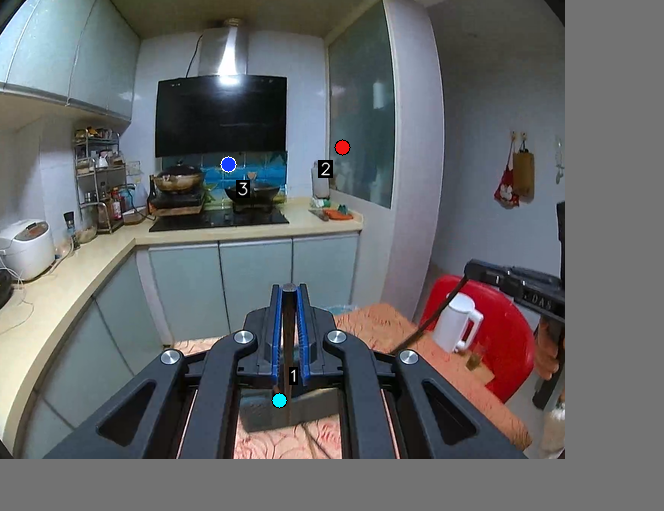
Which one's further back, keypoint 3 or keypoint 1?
Keypoint 3 is further away.
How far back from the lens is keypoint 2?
Looks like 1.42 m.
